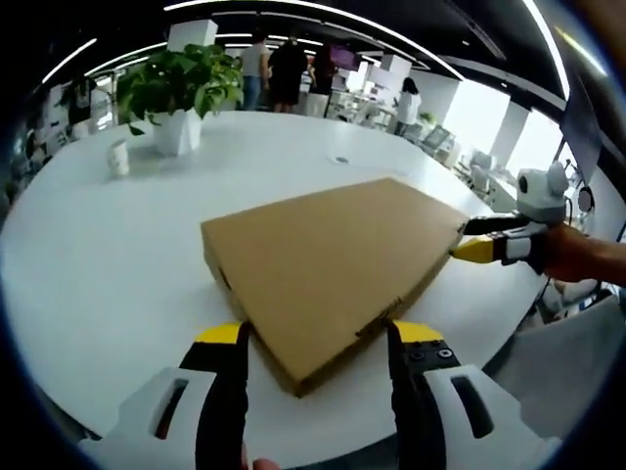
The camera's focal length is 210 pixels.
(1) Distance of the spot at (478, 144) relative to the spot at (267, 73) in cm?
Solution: Around 486 cm, point to point.
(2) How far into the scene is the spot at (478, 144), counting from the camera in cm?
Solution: Roughly 363 cm.
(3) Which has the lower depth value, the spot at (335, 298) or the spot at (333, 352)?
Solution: The spot at (333, 352) is closer.
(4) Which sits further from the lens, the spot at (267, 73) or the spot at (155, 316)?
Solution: The spot at (267, 73) is further away.
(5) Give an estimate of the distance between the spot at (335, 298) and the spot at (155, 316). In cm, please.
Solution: They're about 21 cm apart.
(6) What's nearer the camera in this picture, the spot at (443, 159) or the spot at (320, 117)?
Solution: The spot at (320, 117), by the look of it.
